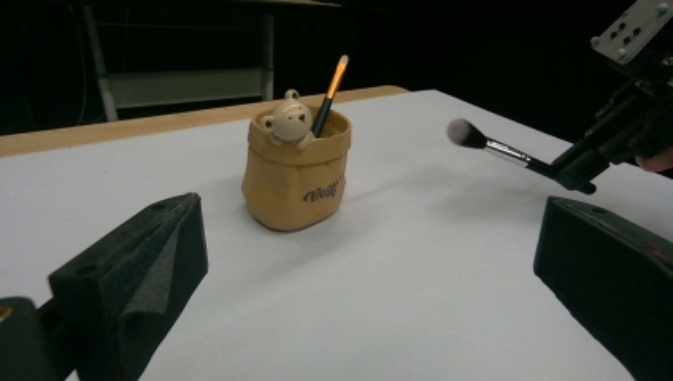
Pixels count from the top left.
Looking at the tan pot at (297, 177) and the makeup brush at (499, 146), the camera sits closer to the tan pot.
The actual distance between the makeup brush at (499, 146) and the surface at (359, 251) is close to seventeen centimetres.
The vector from the orange-tipped pencil at (329, 94) to the tan pot at (297, 177) has a length of eight centimetres.
